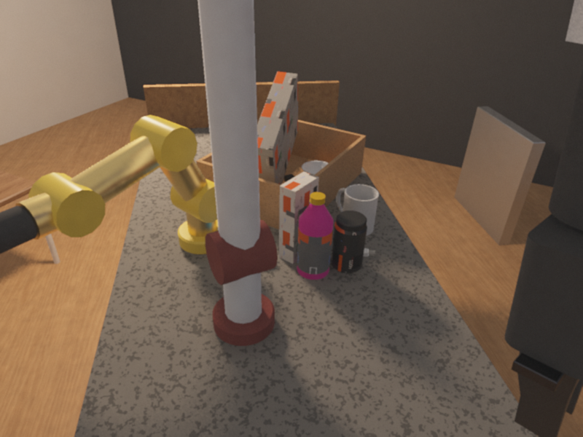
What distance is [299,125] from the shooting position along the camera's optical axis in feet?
4.56

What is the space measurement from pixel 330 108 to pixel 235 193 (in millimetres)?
1128

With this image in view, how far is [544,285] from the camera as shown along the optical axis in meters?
0.20

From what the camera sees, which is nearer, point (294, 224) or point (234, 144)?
point (234, 144)

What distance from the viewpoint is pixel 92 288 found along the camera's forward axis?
2141 mm

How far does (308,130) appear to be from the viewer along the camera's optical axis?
138.1 cm

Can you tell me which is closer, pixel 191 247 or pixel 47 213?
pixel 47 213

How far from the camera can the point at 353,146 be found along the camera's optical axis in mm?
1236

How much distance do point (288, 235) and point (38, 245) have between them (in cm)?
201.8

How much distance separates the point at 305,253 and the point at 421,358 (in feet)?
0.97

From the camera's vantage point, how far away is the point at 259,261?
0.71 meters

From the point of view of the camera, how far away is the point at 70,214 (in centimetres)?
72.4

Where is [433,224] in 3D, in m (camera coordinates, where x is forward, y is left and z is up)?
(2.686, -0.863, -0.038)

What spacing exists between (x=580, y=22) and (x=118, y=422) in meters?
0.72

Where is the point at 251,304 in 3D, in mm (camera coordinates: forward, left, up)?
(765, 68, -148)

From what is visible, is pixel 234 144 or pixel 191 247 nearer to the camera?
pixel 234 144

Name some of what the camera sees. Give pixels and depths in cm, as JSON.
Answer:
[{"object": "bottle", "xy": [315, 239], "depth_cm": 88.1}, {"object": "box", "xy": [293, 211], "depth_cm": 90.8}, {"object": "jar", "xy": [349, 241], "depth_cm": 90.5}]

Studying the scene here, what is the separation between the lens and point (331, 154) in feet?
4.53
